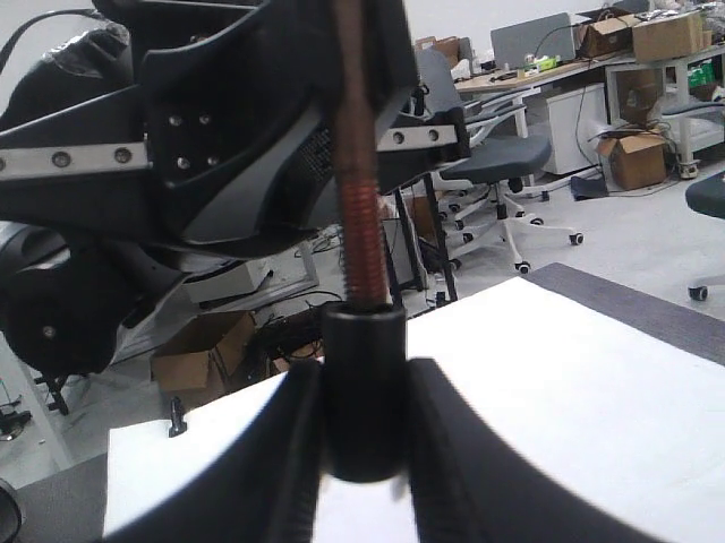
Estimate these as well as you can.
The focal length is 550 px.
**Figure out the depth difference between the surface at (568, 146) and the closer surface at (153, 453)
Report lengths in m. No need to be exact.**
Approx. 2.9 m.

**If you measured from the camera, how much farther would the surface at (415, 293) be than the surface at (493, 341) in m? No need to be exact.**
Approx. 1.9 m.

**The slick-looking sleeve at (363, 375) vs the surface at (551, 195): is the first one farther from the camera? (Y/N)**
N.

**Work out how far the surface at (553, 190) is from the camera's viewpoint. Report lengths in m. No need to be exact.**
Approx. 3.5 m.

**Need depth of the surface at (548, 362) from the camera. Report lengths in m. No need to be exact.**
Approx. 0.6 m.

